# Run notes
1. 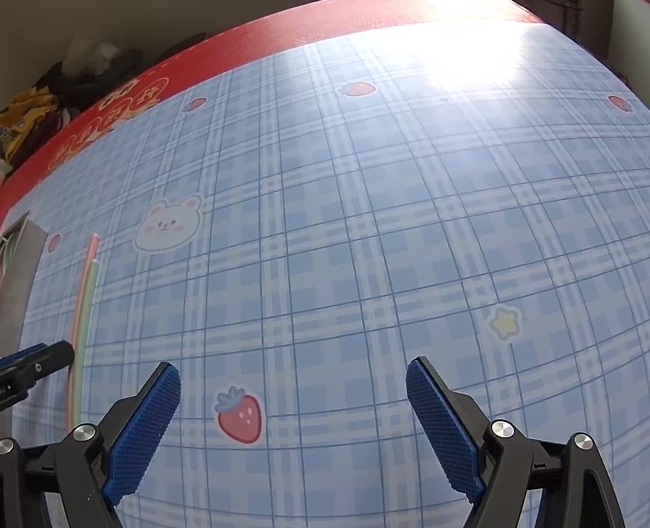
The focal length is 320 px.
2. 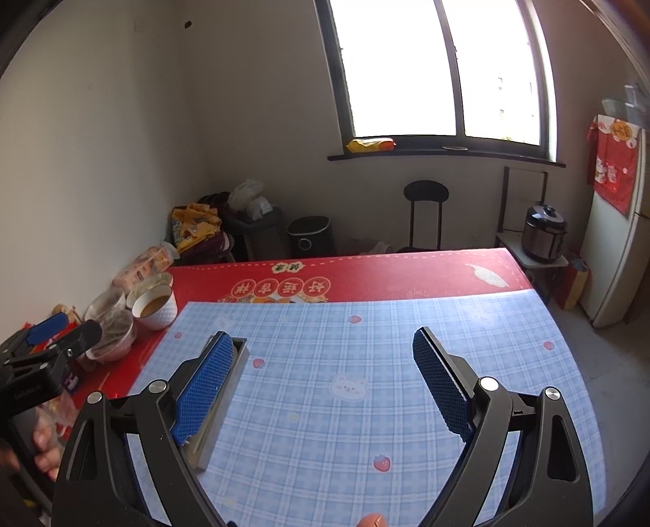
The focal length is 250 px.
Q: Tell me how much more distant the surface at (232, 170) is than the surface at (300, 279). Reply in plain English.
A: 66.5 cm behind.
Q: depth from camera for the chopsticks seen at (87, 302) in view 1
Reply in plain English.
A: The chopsticks seen at (87, 302) in view 1 sits about 20.0 cm away.
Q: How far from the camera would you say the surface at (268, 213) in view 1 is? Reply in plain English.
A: The camera is 19.4 cm from the surface at (268, 213) in view 1.
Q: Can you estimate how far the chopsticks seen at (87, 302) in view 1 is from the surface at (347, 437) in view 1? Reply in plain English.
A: Approximately 21.7 cm.
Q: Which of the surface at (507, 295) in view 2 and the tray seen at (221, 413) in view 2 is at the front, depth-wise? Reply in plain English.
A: The tray seen at (221, 413) in view 2 is closest.
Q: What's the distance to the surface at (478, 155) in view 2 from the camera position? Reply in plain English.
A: It's 108.1 cm away.
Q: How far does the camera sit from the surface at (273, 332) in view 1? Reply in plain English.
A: Looks like 15.7 cm.
